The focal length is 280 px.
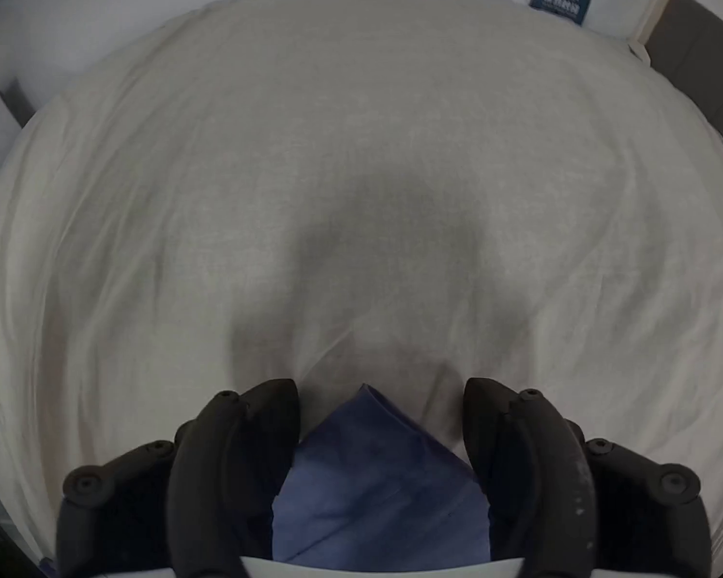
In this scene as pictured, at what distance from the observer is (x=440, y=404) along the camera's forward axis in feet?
0.33

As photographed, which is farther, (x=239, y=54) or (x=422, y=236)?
(x=239, y=54)

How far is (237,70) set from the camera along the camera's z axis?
0.591ft

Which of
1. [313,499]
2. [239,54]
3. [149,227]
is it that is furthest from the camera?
[239,54]

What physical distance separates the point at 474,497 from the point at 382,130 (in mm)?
193

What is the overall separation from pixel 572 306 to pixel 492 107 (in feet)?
0.48

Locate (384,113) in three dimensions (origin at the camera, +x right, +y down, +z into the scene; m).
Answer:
(0.012, -0.110, 0.149)

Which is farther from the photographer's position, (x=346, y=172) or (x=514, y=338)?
(x=346, y=172)

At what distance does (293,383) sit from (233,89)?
0.732 ft

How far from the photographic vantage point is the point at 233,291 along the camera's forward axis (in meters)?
0.12

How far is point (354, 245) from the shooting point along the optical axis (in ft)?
0.40

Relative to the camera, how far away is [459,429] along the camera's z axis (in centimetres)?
9.8

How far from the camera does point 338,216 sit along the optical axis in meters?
0.13

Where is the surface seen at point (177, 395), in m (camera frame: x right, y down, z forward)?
(-0.087, 0.051, 0.106)

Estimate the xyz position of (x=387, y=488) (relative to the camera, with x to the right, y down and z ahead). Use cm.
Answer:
(0.8, 8.0, 9.1)

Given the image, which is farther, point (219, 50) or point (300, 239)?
point (219, 50)

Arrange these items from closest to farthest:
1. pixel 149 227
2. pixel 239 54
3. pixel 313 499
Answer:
pixel 313 499 → pixel 149 227 → pixel 239 54

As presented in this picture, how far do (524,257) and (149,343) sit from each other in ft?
0.63

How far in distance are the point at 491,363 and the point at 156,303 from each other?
16.3 centimetres

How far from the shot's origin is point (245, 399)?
90 mm

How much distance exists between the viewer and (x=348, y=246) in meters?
0.12

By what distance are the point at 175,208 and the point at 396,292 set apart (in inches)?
5.29

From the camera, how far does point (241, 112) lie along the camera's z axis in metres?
0.16
